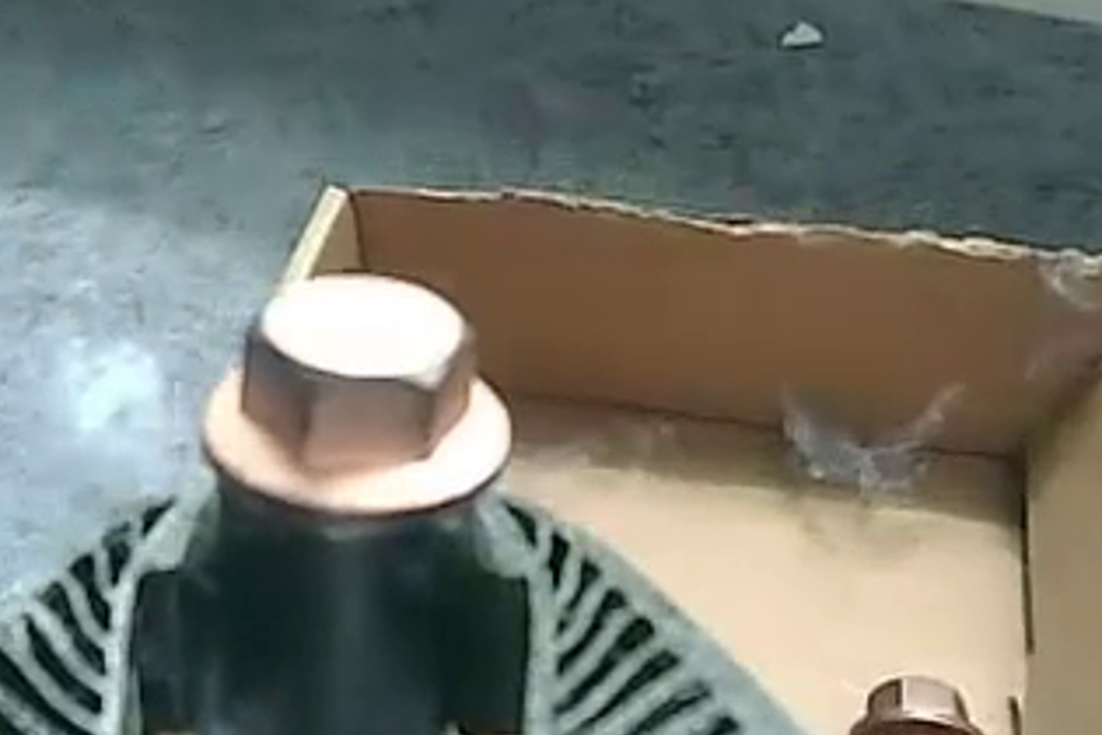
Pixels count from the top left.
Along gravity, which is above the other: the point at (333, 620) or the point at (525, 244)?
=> The point at (333, 620).
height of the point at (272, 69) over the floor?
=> 0 cm.
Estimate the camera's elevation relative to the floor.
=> 23 cm.
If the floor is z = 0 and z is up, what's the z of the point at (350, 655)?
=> 14 cm.
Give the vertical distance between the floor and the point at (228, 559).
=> 14 cm.
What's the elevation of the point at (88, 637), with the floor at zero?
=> 14 cm.
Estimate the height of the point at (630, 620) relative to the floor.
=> 14 cm.
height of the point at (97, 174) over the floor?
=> 0 cm.
